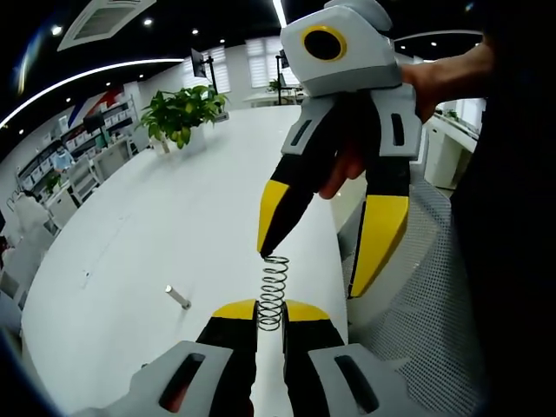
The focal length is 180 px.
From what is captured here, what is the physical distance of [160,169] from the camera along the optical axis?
665mm

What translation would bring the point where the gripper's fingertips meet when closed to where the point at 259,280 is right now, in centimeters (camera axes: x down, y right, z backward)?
(3.9, -2.6, -15.5)

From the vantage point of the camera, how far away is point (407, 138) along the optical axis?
69mm

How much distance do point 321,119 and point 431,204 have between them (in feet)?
0.57

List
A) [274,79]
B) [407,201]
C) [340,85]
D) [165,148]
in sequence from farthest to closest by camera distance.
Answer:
[274,79] > [165,148] > [340,85] > [407,201]

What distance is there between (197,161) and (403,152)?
0.72 meters

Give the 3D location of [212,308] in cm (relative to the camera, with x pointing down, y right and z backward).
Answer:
(13.6, -9.1, -23.7)

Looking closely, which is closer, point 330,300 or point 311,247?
point 330,300

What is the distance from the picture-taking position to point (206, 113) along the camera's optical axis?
637 mm

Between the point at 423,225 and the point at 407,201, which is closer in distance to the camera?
the point at 407,201

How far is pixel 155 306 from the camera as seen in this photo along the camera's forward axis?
23.4 centimetres

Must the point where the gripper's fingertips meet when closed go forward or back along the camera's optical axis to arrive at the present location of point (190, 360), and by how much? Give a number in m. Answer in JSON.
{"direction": "back", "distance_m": 0.069}

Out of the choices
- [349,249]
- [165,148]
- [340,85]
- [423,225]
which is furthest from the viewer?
[165,148]

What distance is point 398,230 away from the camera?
0.07m

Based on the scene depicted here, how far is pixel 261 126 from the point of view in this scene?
963 mm

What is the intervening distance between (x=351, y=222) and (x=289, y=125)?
81.5 centimetres

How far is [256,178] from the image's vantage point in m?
0.50

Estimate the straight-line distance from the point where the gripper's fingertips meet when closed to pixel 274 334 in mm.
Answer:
131

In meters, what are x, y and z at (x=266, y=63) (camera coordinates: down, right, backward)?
(-4.382, -0.219, -3.908)

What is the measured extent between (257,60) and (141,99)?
4344mm

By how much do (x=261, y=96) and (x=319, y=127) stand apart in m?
3.68

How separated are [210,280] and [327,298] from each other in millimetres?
184

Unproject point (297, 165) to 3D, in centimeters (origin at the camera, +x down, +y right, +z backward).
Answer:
(-3.3, 1.5, -11.5)

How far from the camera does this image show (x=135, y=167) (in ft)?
2.60

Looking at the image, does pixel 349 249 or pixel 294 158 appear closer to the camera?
pixel 294 158

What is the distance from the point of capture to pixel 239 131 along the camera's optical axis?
0.92 m

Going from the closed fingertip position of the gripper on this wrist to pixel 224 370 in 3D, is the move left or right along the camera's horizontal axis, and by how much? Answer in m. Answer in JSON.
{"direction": "left", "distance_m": 0.020}
